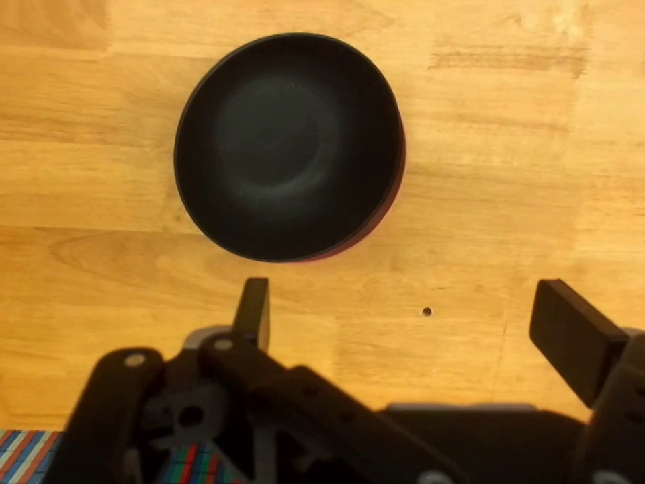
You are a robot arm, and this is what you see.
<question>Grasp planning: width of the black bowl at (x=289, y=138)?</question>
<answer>177 mm.</answer>
